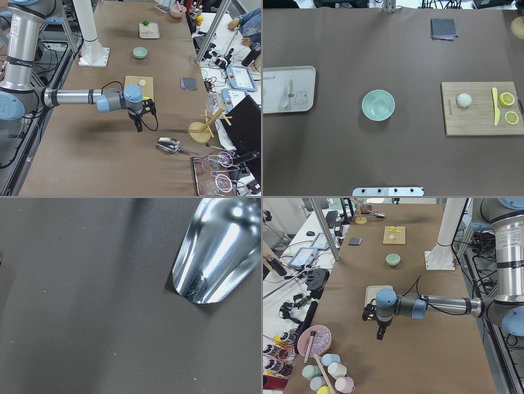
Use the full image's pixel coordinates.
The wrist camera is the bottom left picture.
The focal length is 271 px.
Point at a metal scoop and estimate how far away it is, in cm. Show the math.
Pixel: (225, 240)
Edge pixels: (194, 213), (256, 265)
Size in pixels = √((256 − 194)² + (265 − 213)²) = 81 px
True size ≈ 9.5 cm
Distance from the camera = focal length × true size ÷ size in pixels = 271 × 9.5 ÷ 81 = 31.8 cm
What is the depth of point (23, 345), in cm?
34.3
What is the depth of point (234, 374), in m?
0.339
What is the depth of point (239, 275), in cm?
32.4
